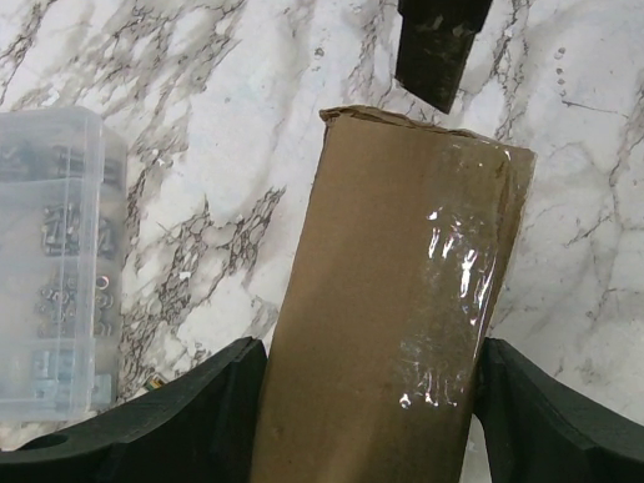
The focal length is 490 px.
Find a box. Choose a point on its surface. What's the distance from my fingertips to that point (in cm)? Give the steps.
Where the fingertips would meet: pixel (371, 351), depth ≈ 14.9 cm
Box: pixel (58, 164), depth ≈ 31.8 cm
Ahead = object depth - fingertip depth = 31.8 - 14.9 = 16.9 cm
Right of the fingertips ≈ -21.4 cm
Down from the fingertips ≈ -10.1 cm
Total distance = √(ahead² + right² + down²) = √(16.9² + (-21.4)² + (-10.1)²) = 29.1 cm
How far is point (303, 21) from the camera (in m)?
0.354
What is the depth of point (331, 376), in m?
0.133
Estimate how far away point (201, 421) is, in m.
0.096
